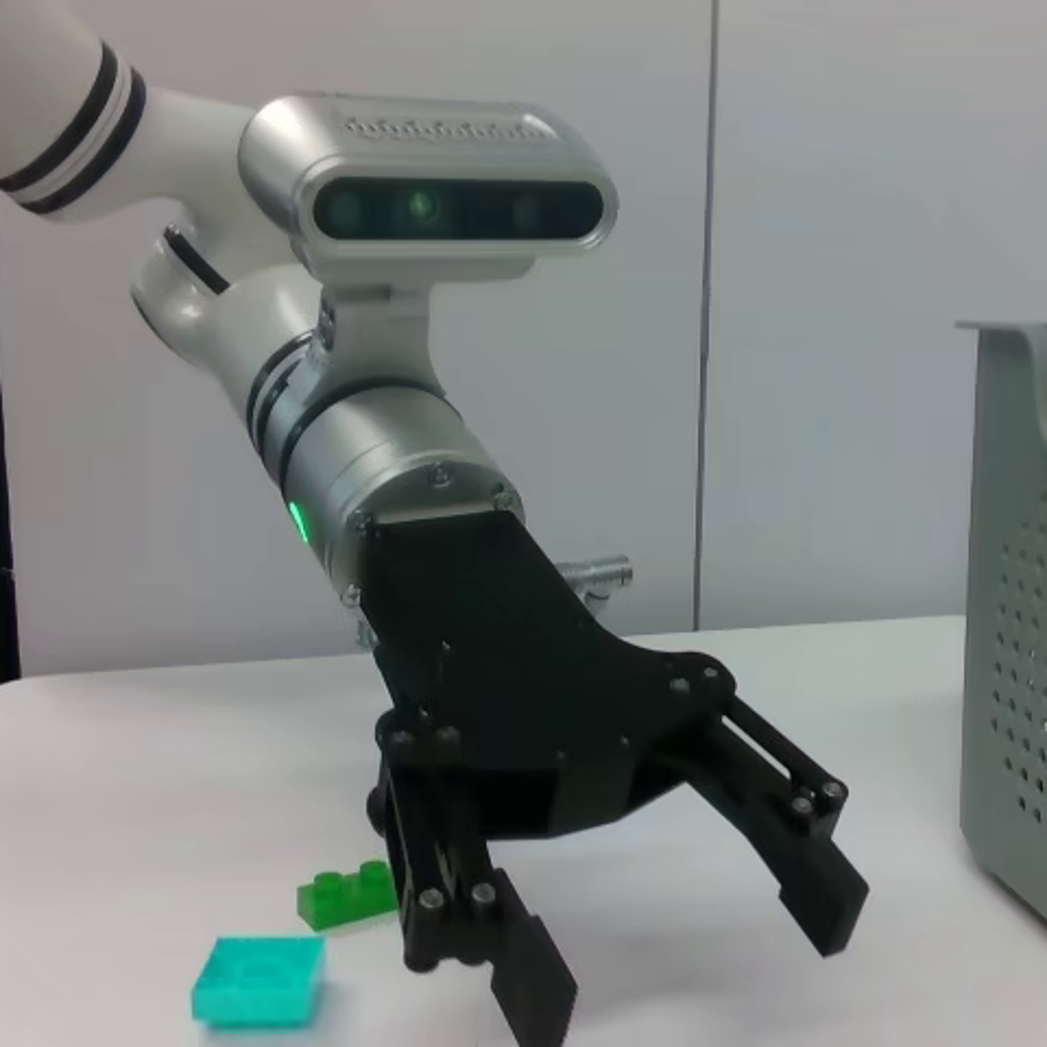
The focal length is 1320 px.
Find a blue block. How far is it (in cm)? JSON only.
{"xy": [256, 982], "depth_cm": 38.0}
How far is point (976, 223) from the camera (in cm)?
83.8
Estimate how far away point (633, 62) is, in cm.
77.6
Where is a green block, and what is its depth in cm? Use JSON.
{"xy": [339, 899], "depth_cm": 43.6}
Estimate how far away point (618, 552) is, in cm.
83.6
